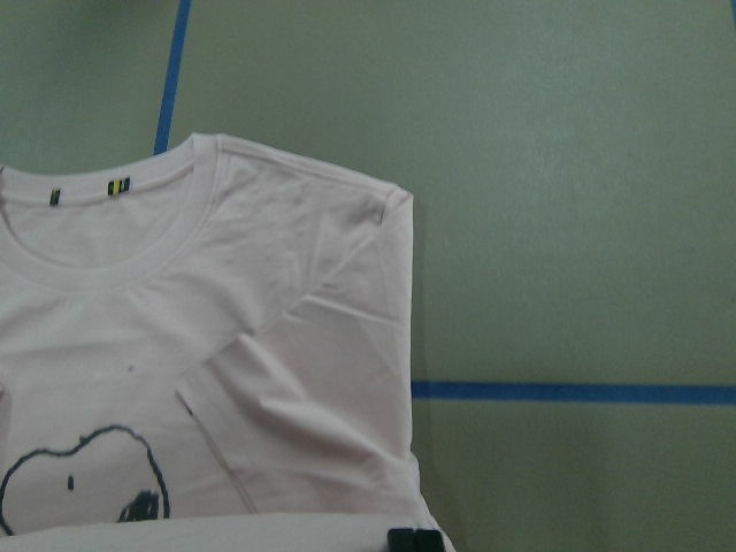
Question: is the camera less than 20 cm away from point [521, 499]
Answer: no

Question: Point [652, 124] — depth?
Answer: 33.7 cm

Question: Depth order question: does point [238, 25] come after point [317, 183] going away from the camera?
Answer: yes

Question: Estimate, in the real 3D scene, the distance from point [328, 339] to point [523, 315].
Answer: 11.7 cm

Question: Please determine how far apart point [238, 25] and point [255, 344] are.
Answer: 25.1 cm

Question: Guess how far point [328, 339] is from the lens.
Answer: 32.1 cm

